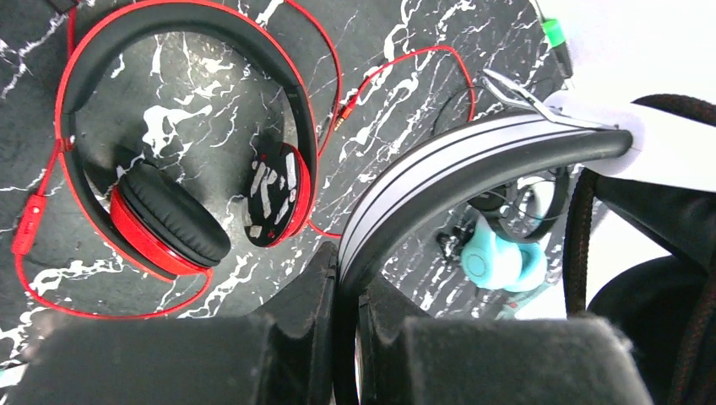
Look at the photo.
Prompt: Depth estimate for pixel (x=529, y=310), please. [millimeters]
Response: 714

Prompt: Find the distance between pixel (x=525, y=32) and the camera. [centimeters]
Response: 44.6

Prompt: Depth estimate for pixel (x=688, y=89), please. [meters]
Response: 0.441

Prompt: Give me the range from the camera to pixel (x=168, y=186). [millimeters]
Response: 244

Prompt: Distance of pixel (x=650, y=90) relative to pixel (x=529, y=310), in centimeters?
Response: 43.2

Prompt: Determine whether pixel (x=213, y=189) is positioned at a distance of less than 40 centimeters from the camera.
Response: yes

